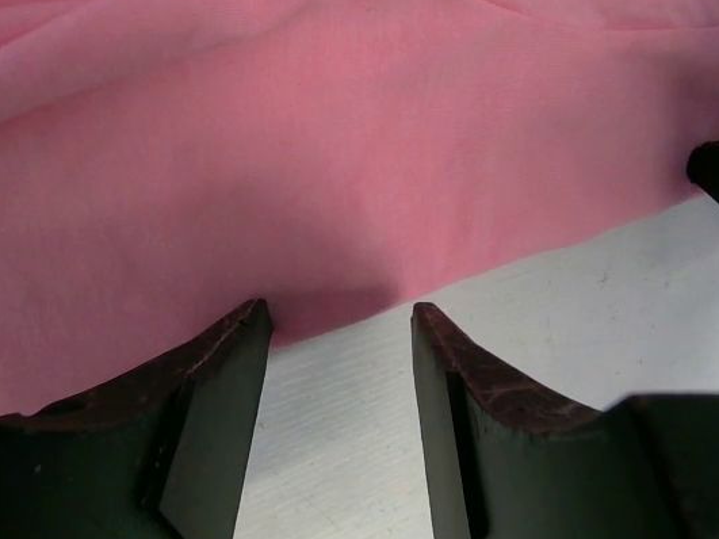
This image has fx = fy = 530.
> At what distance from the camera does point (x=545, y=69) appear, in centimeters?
Close to 16.4 centimeters.
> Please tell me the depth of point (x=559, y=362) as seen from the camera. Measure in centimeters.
21.7 centimeters, roughly.
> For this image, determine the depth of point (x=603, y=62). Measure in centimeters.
Maybe 17.2 centimeters.
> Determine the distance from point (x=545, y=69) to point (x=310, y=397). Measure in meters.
Straight line: 0.127 meters.
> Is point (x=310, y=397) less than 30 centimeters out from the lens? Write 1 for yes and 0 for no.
1
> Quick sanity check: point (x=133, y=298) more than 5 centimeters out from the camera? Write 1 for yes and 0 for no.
1
